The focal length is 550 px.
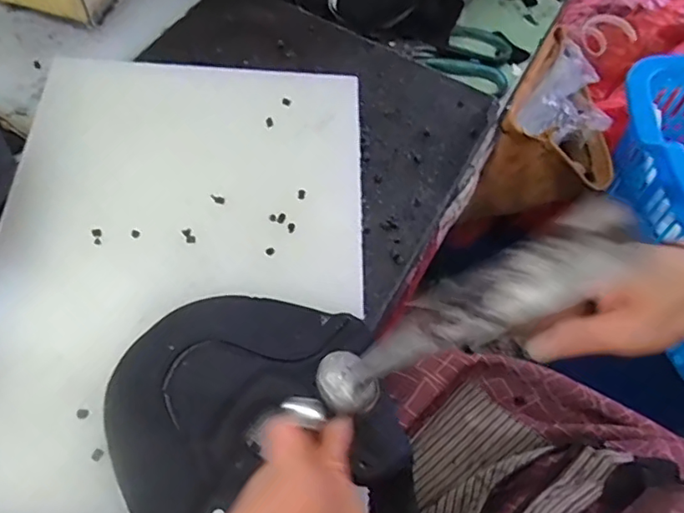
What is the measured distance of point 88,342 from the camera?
329 mm

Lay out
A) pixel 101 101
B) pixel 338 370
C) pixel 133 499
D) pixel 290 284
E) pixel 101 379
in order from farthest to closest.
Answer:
pixel 101 101, pixel 290 284, pixel 101 379, pixel 133 499, pixel 338 370

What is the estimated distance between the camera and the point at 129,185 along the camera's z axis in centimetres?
39.2

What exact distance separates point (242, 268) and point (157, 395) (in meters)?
0.100

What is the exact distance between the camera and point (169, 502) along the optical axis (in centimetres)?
28.9

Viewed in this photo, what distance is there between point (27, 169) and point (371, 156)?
0.851ft

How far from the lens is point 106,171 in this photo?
0.396 meters

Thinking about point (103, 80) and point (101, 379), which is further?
point (103, 80)

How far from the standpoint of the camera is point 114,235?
0.370 m

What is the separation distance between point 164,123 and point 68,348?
18.9 cm

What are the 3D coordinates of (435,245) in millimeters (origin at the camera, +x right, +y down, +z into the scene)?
(79, -10, 480)

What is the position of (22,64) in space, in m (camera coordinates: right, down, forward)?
(-0.283, -0.170, 0.475)

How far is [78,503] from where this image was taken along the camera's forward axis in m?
0.292

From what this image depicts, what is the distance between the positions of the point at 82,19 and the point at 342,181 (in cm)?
28.7

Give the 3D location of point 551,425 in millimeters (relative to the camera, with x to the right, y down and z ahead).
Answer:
(168, 136, 456)

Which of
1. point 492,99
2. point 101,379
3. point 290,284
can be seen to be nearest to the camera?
point 101,379

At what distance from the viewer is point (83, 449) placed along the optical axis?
30.3cm

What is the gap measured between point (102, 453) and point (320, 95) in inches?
12.00

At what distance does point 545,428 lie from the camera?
0.454 metres

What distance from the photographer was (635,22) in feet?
2.642

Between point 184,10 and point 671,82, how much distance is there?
58.6 centimetres

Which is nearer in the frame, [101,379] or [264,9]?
[101,379]

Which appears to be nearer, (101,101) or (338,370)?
(338,370)
